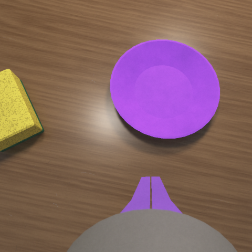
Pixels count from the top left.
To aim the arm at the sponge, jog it 200 mm left and 49 mm up.
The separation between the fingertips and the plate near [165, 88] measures 210 mm.
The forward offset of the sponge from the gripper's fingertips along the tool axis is 117 mm.
